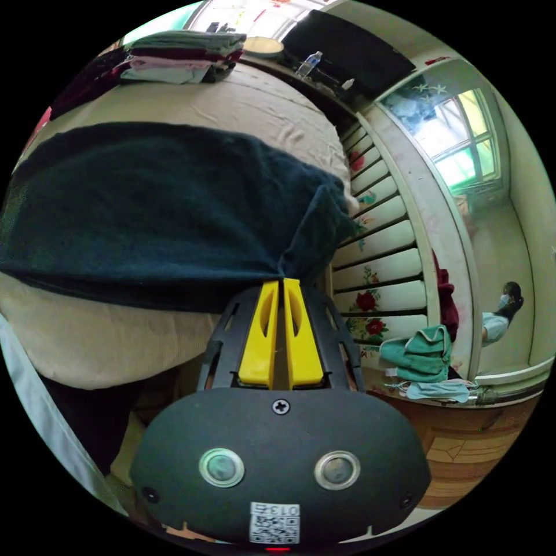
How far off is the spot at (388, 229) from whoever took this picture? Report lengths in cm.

62.8

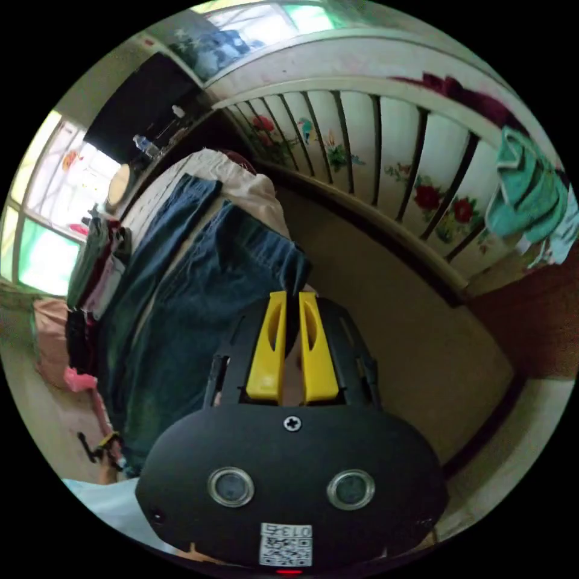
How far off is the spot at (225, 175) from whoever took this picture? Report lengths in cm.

30.6

